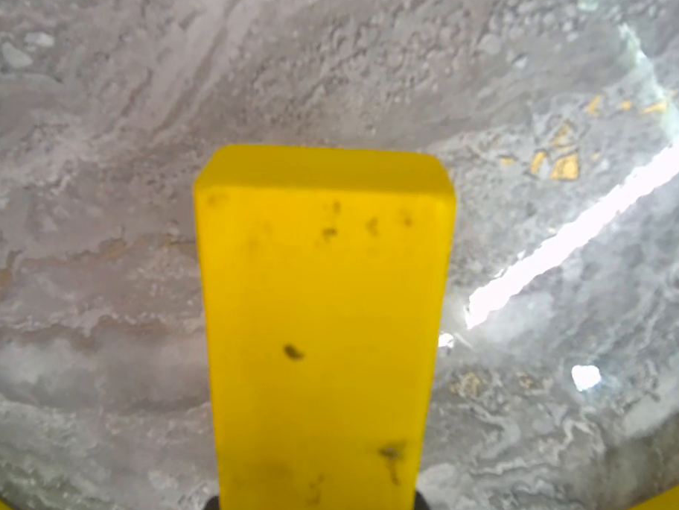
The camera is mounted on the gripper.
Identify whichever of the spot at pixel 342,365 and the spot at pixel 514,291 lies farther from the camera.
the spot at pixel 514,291
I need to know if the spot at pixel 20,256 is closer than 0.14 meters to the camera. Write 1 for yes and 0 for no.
1
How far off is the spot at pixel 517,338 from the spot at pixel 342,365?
0.05 meters
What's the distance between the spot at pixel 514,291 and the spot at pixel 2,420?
0.12 meters
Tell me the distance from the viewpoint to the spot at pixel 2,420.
0.12 meters
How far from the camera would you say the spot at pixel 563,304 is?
0.10 meters
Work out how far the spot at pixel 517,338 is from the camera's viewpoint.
0.10 meters
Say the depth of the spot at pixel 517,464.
0.12 meters
